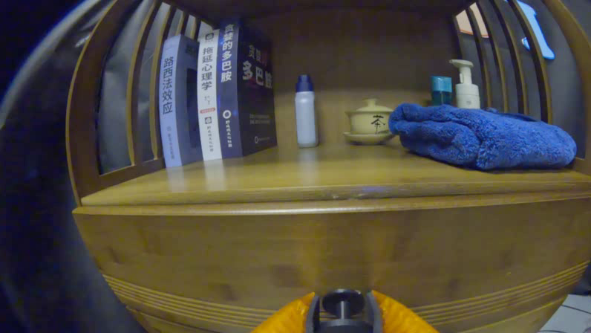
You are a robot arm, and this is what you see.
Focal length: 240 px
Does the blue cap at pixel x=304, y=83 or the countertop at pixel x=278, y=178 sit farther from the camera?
The blue cap is more distant.
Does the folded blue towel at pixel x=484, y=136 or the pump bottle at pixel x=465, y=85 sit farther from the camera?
The pump bottle is more distant.
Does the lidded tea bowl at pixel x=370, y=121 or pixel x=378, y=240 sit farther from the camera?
The lidded tea bowl at pixel x=370, y=121 is more distant.
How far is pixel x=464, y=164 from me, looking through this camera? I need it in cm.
Estimated at 15.9 cm.
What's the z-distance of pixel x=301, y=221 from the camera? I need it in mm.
I'd say 128 mm.
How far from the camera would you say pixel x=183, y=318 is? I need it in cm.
About 16.2 cm.
